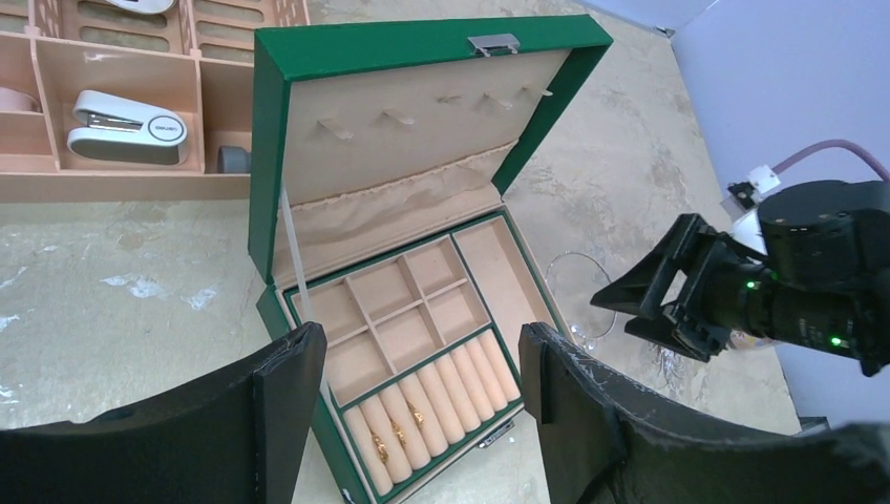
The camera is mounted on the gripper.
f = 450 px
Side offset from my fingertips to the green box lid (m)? 0.051 m left
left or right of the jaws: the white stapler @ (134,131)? left
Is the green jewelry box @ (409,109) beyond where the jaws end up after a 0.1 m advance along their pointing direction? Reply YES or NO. YES
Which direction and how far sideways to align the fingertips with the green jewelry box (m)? 0.016 m left
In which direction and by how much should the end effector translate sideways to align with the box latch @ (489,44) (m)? 0.027 m right
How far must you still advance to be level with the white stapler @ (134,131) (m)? 0.177 m
